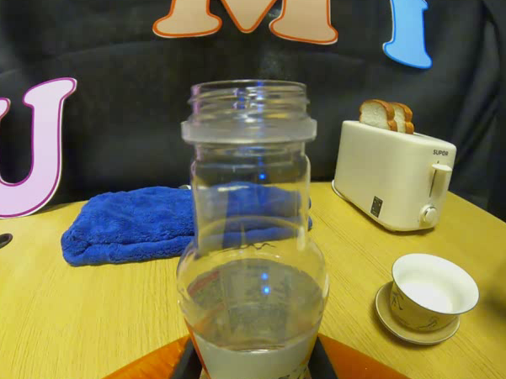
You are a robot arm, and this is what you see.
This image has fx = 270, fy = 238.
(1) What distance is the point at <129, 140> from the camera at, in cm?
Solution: I'd estimate 42.8 cm.
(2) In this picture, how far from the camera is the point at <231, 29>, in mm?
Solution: It's 384 mm away.
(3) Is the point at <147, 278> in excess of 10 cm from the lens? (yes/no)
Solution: Yes
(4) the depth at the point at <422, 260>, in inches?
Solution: Close to 7.9 in.
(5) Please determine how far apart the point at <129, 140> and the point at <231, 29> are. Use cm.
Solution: Straight line: 27.8 cm.
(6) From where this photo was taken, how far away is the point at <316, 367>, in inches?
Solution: The depth is 3.9 in.
